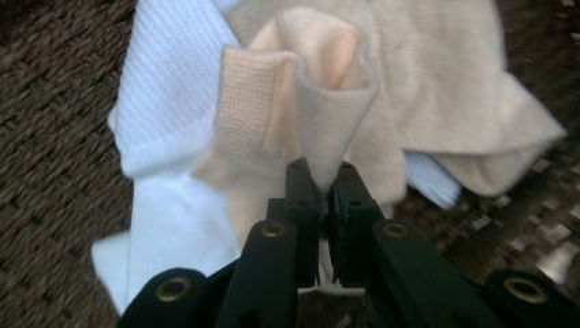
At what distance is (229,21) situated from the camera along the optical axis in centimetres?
12.8

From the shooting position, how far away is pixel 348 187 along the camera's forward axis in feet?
0.29

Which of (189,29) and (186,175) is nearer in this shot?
(189,29)

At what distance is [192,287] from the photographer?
0.06 m

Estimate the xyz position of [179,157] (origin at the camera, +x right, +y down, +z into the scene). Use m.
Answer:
(-0.050, -0.003, 0.134)

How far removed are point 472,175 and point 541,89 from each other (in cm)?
7.9

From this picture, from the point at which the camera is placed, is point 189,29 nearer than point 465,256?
Yes

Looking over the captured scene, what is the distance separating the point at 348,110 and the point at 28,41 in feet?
0.51

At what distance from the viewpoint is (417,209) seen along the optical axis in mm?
170

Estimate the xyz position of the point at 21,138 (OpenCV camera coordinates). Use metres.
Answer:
(-0.126, -0.012, 0.138)

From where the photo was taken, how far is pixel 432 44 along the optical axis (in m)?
0.14

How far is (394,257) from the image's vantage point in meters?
0.06

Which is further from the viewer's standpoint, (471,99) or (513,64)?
(513,64)

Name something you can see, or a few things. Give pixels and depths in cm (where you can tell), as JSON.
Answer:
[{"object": "beige sock", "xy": [328, 88]}, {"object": "white sock", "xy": [164, 137], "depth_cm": 12.9}]

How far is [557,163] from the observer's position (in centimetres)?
16.7

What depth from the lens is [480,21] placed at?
135mm

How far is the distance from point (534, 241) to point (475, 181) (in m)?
0.04
